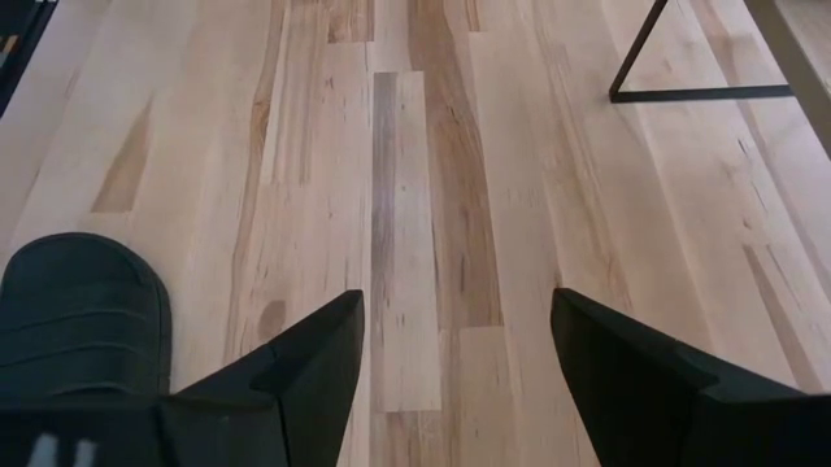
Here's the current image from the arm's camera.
left or right the black slide seen at <85, 305>: left
axial distance tip to the black slide seen at <85, 305>: 0.110 metres
